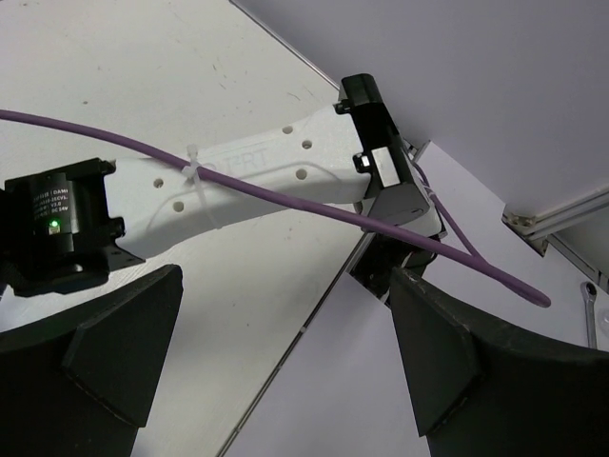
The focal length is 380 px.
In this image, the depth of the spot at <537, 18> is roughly 569 mm.
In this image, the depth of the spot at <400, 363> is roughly 599 mm.
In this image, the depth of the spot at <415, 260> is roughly 675 mm.
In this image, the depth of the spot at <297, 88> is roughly 746 mm.
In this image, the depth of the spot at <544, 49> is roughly 593 mm.
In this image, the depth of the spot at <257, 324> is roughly 544 mm.
